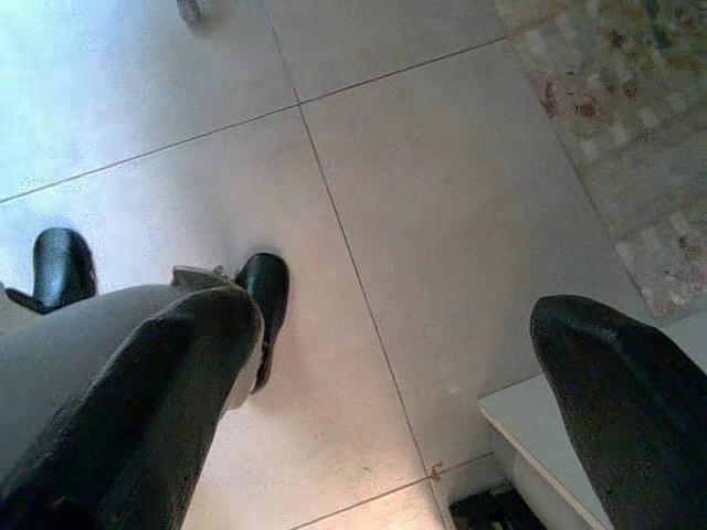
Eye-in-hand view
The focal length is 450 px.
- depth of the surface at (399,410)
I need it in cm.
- Estimated at 68.2 centimetres.
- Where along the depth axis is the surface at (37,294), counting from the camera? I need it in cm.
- Around 60.4 centimetres.
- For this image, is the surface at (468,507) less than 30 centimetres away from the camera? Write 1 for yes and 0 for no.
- 0
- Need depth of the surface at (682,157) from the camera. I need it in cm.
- That's 70.2 centimetres.
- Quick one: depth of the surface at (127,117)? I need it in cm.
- The surface at (127,117) sits about 62.1 centimetres away.
